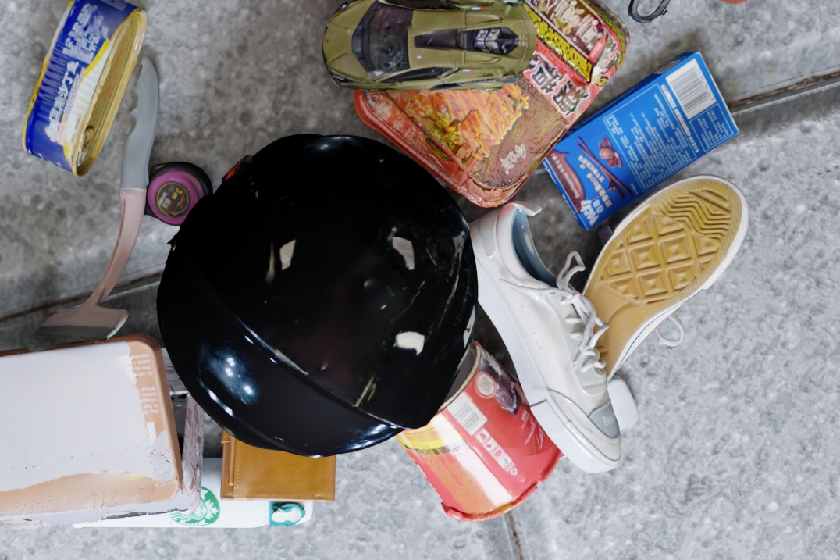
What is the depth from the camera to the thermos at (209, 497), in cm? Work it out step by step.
Edge pixels: (76, 524), (297, 524)
Physical size across the line of sight ≈ 21.3 cm
Size in the image = 297 − 76 = 221 px
Focal length ≈ 720 px
Depth = focal length × physical size / size in the image = 720 × 21.3 / 221 = 69.4 cm
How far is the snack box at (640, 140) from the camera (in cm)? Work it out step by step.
Edge pixels: (558, 189), (717, 86)
Physical size across the line of sight ≈ 16.9 cm
Size in the image = √((717 − 558)² + (189 − 86)²) = 189 px
Depth = focal length × physical size / size in the image = 720 × 16.9 / 189 = 64.4 cm
